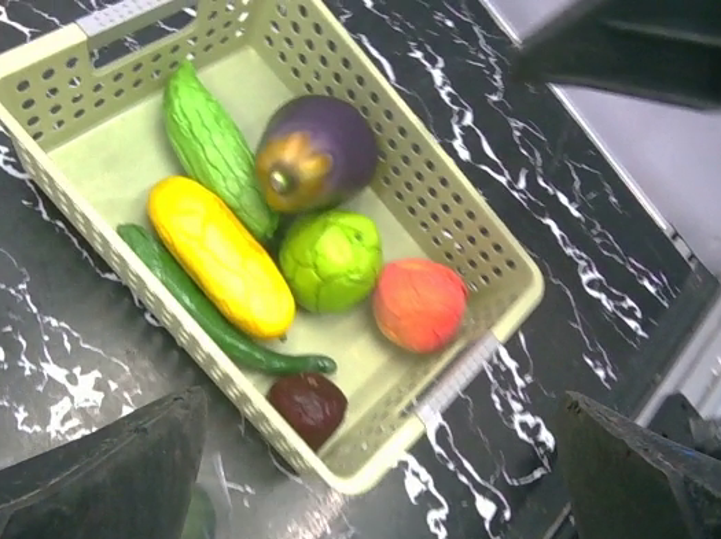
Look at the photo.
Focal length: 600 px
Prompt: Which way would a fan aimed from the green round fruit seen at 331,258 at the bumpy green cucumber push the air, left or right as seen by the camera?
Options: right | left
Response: left

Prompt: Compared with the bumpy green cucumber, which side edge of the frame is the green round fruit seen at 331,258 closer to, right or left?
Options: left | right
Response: right

